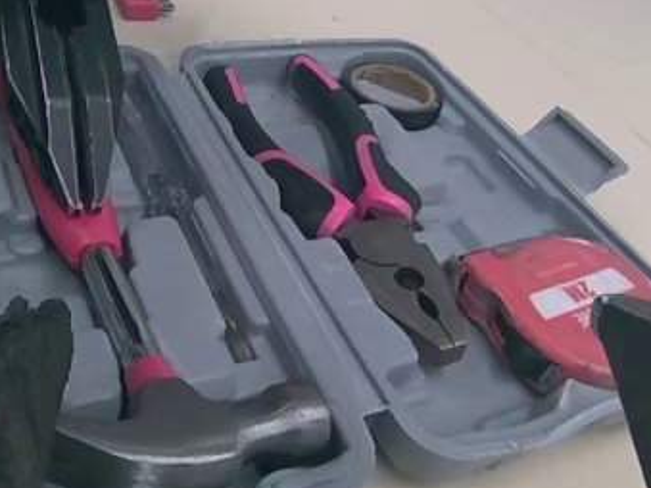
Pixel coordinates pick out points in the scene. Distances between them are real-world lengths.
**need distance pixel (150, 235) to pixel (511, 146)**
Roughly 155 millimetres

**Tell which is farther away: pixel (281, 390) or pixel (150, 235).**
Pixel (150, 235)

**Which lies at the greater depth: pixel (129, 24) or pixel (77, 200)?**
Pixel (129, 24)

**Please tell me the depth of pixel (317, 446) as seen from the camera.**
Roughly 176 millimetres

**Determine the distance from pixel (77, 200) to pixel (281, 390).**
Roughly 81 millimetres

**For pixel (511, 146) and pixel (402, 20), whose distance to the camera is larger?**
Pixel (402, 20)

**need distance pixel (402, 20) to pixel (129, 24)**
Roughly 151 millimetres

